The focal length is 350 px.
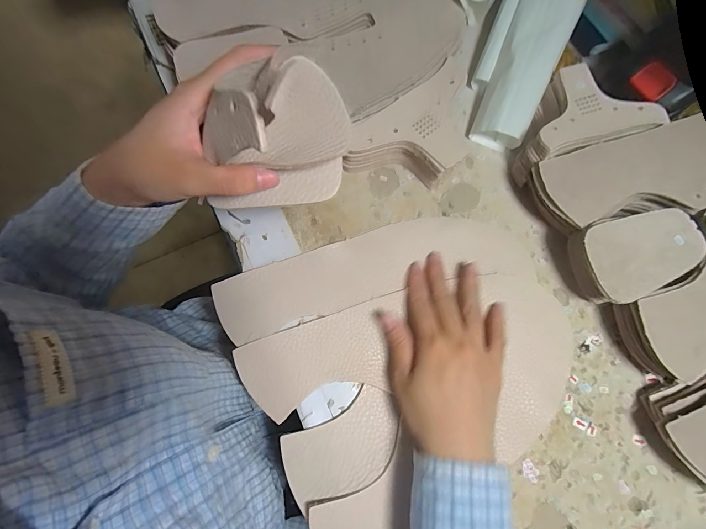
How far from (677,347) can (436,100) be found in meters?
0.274

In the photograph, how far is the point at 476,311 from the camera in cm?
28.8

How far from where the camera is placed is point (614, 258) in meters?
0.279

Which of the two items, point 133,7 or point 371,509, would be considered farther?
point 133,7

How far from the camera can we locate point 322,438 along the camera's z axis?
0.287 metres

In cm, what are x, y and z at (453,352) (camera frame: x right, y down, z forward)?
(7.5, 6.6, 26.1)

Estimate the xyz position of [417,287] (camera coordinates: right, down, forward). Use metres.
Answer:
(0.057, 0.020, 0.307)

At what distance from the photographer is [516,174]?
0.342 meters

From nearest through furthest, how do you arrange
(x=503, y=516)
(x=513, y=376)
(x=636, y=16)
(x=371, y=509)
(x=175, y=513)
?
(x=175, y=513)
(x=503, y=516)
(x=371, y=509)
(x=513, y=376)
(x=636, y=16)

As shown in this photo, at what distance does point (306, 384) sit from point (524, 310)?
204 mm

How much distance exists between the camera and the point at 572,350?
31.2 centimetres

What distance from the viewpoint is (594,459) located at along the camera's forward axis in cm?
28.9

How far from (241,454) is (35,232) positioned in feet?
0.720

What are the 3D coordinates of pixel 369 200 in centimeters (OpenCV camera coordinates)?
(1.7, -6.3, 34.4)

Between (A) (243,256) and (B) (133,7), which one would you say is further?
(B) (133,7)

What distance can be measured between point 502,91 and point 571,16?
0.093m

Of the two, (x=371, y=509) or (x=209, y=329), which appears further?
(x=209, y=329)

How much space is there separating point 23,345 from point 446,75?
13.98 inches

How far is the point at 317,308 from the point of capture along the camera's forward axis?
314mm

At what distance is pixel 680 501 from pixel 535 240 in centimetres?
23.8

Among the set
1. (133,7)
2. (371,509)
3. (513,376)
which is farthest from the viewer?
(133,7)

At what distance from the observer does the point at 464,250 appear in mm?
328

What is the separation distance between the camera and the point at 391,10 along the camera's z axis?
0.339 meters
